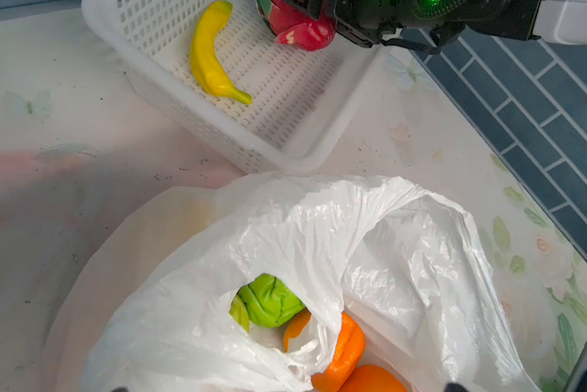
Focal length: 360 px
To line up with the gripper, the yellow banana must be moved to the right in this image.
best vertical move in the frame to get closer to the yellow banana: up
